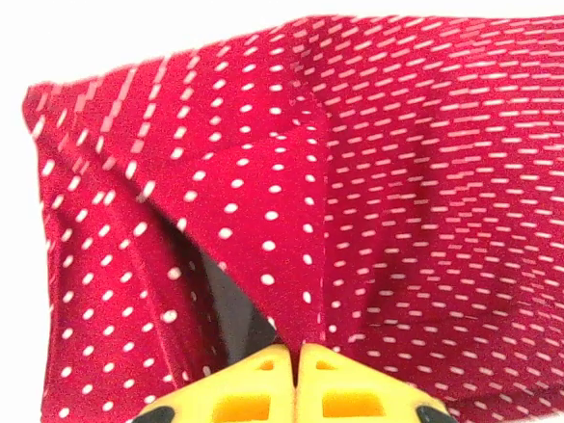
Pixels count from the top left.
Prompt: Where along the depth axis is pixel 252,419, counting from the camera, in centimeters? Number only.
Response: 7.2

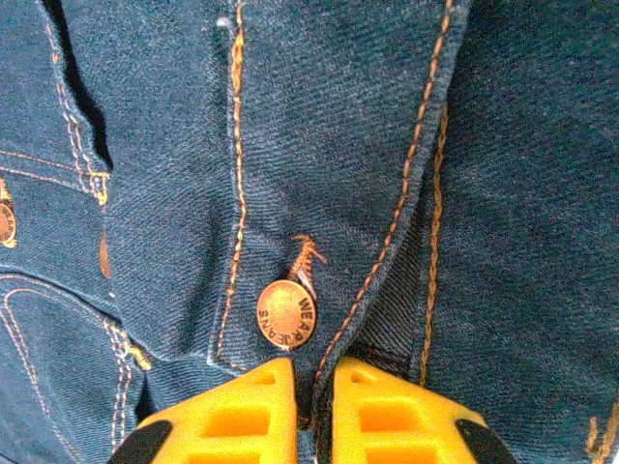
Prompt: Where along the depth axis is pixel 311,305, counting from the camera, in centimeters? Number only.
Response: 9.5

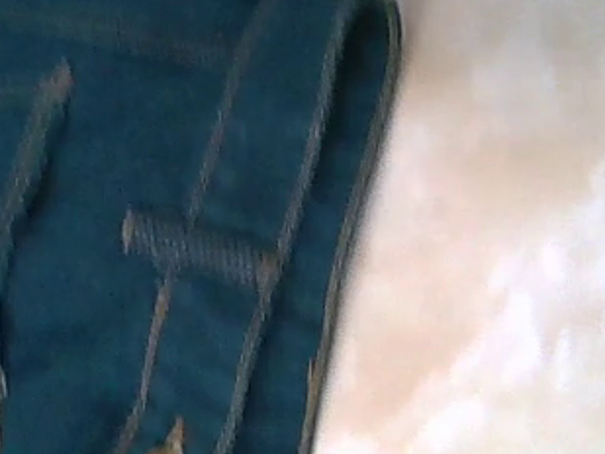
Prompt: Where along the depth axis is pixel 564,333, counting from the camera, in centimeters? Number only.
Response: 25.4

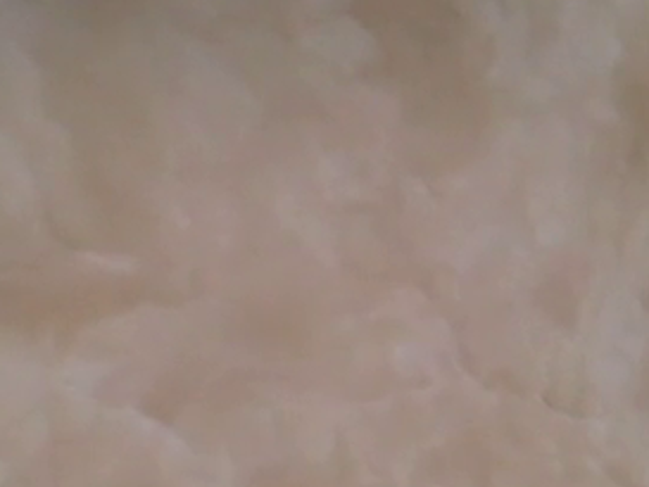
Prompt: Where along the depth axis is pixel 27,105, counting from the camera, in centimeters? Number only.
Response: 20.9

